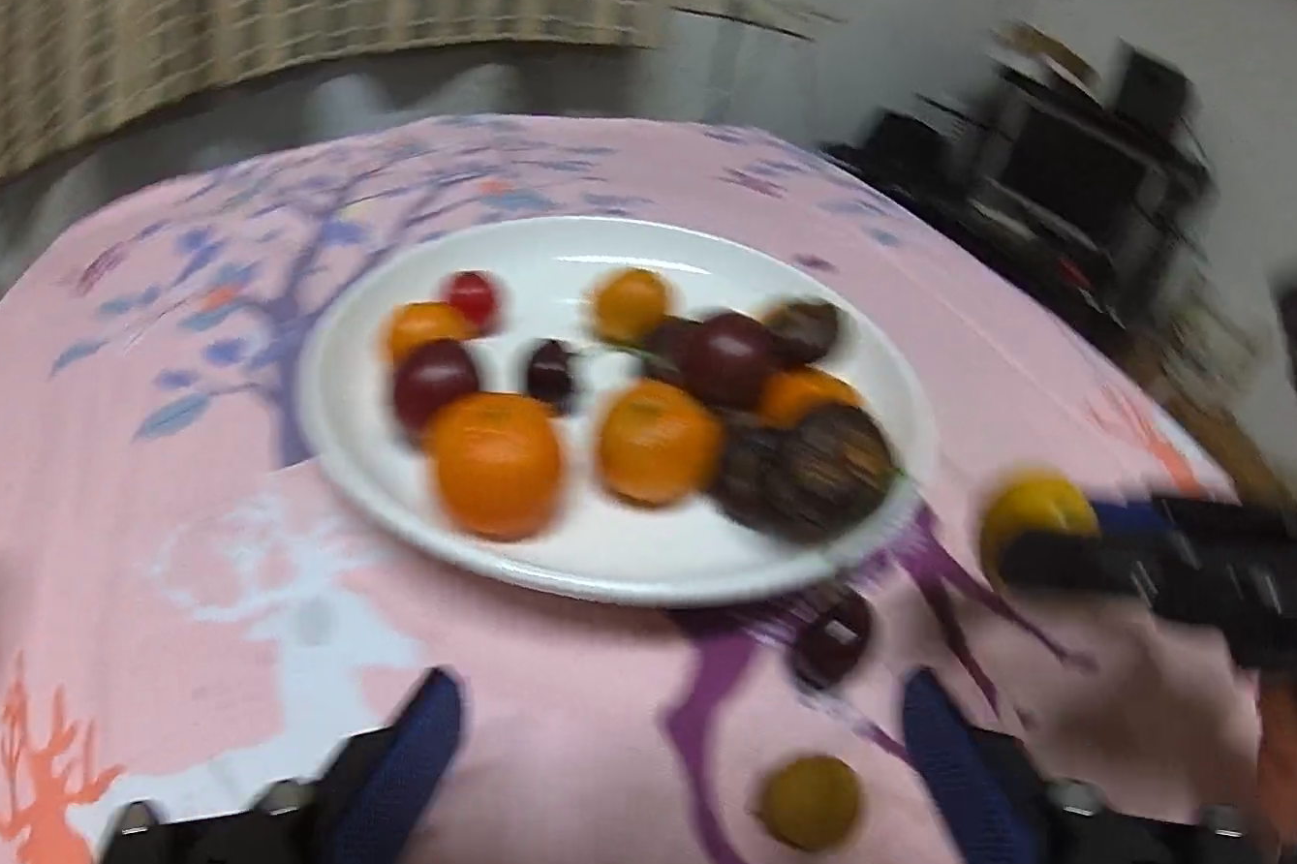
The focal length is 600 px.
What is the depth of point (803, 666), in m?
0.170
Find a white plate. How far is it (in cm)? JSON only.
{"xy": [603, 549], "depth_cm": 19.0}
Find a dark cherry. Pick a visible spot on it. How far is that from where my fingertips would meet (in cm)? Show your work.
Where the fingertips would meet: pixel (678, 672), depth: about 13.1 cm
Dark cherry: pixel (727, 357), depth: about 20.2 cm
Ahead = object depth - fingertip depth = 20.2 - 13.1 = 7.1 cm
Right of the fingertips: about 1.7 cm
Down from the fingertips: about -9.0 cm
Distance = sqrt(ahead^2 + right^2 + down^2) = sqrt(7.1^2 + 1.7^2 + (-9.0)^2) = 11.6 cm
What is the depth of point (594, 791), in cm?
14.3
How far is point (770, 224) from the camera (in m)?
0.444
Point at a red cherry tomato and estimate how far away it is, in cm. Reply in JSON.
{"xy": [470, 292], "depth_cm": 24.4}
